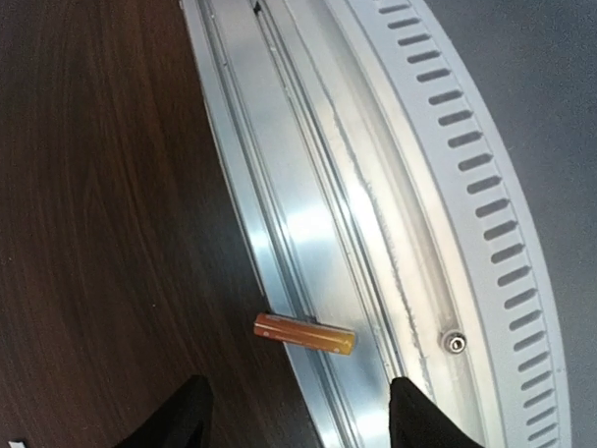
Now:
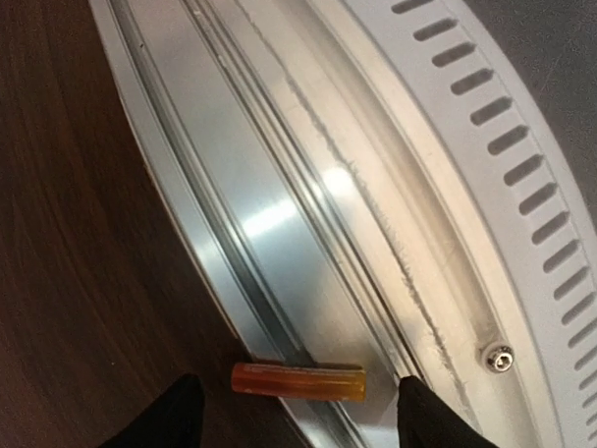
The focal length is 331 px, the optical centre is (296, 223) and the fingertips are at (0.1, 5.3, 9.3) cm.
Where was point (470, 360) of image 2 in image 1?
[433, 340]
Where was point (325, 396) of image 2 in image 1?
[320, 346]
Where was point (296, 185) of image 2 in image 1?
[327, 193]
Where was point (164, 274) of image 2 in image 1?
[217, 240]
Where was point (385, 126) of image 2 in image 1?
[396, 161]
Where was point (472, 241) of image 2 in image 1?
[445, 251]
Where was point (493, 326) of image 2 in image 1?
[453, 317]
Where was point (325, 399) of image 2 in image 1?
[320, 349]
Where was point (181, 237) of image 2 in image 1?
[236, 215]
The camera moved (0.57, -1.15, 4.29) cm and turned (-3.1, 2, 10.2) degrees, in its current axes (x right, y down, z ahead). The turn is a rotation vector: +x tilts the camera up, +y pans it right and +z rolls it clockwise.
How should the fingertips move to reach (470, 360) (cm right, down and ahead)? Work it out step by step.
In image 1: (433, 340)
Lens distortion: too large to triangulate
Estimated depth ≈ 9.4 cm
Right of the camera ≈ 5.8 cm
Down from the camera ≈ 4.6 cm
From the fingertips = (right, down, depth) - fingertips = (5.8, 4.6, 9.4) - (0.1, 5.3, 9.3) = (5.7, -0.7, 0.1) cm
Between the fingers? no
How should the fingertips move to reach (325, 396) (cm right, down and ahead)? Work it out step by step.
In image 1: (320, 346)
Lens distortion: too large to triangulate
Estimated depth ≈ 9.6 cm
Right of the camera ≈ 0.9 cm
Down from the camera ≈ 5.5 cm
From the fingertips = (right, down, depth) - fingertips = (0.9, 5.5, 9.6) - (0.1, 5.3, 9.3) = (0.8, 0.2, 0.3) cm
Between the fingers? yes
